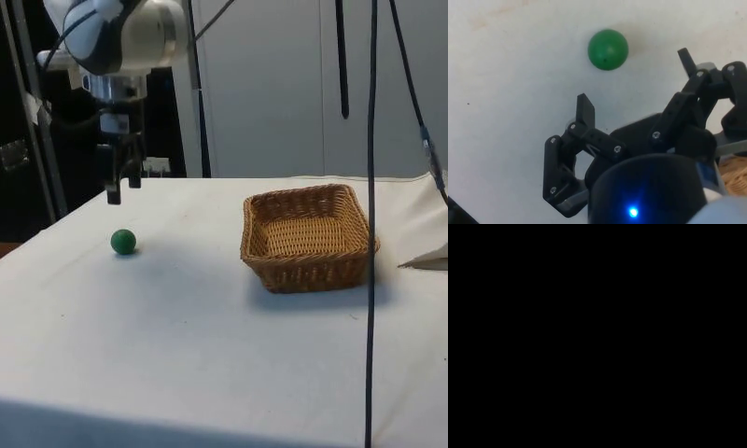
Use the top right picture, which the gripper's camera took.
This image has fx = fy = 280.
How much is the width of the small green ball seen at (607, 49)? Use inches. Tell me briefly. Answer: 1.7 inches, roughly.
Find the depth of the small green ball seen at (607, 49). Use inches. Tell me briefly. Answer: 11.3 inches, roughly.
